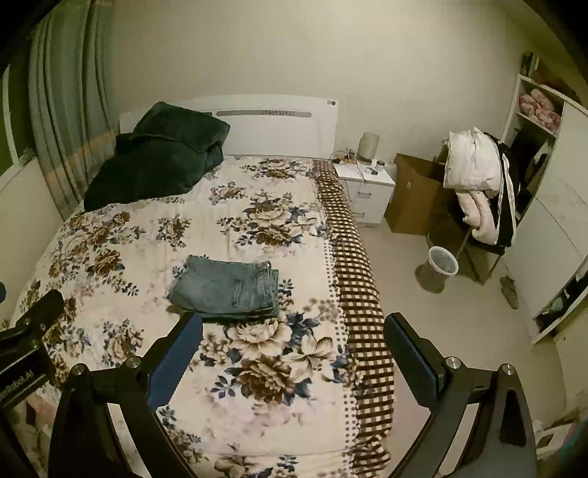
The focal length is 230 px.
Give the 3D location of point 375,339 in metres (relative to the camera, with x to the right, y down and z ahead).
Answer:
(0.250, 0.272, 0.607)

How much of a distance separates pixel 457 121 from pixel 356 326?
1.958 meters

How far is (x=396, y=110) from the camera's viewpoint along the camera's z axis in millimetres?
1344

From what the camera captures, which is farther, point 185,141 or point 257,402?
point 185,141

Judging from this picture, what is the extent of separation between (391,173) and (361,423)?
1716mm

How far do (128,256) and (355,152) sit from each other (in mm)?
1654

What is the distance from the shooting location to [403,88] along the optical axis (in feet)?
3.953

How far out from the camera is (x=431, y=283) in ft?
4.318

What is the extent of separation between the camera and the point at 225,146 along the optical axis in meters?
1.456

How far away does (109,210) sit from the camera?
0.944m

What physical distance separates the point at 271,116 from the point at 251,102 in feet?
0.572

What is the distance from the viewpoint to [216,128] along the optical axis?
125.7 cm

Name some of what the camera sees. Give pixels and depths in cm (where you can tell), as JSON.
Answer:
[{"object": "cardboard box", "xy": [415, 195], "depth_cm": 147.4}, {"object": "bin", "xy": [441, 267]}, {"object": "white nightstand", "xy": [368, 191], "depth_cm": 150.1}]

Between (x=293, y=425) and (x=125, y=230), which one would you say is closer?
(x=293, y=425)

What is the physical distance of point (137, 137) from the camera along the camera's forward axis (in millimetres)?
1091

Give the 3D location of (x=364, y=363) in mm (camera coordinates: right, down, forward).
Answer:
(202, 321, 556)

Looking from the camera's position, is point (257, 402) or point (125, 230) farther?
point (125, 230)

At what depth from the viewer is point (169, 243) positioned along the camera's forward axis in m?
0.827
